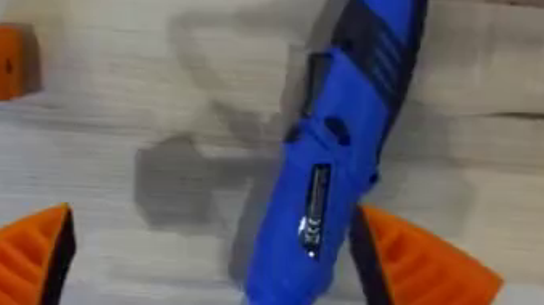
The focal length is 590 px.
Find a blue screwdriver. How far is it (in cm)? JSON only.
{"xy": [360, 71], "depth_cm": 29.5}
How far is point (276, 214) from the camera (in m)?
0.315
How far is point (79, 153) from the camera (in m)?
0.349
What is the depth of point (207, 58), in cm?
33.4
